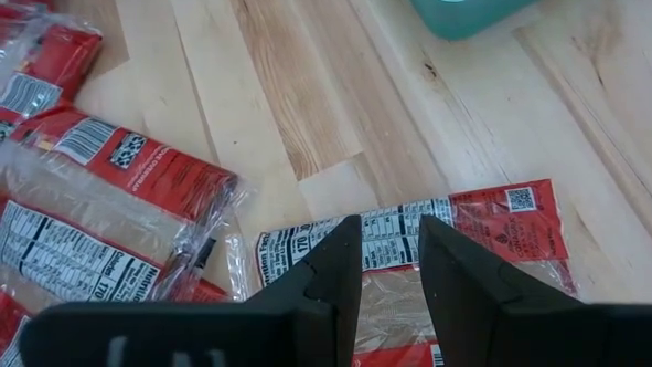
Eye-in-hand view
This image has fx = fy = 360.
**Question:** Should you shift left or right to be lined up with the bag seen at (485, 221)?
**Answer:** right

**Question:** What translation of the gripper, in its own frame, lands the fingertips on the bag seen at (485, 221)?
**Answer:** right by 5.0 cm; down by 2.7 cm; forward by 5.8 cm

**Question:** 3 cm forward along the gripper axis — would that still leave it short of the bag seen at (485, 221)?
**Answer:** yes

